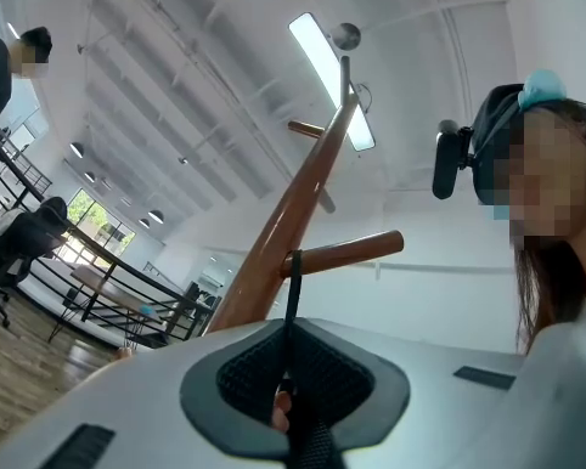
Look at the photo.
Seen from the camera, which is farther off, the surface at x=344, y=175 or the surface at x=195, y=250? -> the surface at x=195, y=250
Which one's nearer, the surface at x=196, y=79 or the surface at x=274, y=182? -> the surface at x=196, y=79
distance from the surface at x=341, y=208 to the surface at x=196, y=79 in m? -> 2.84 m
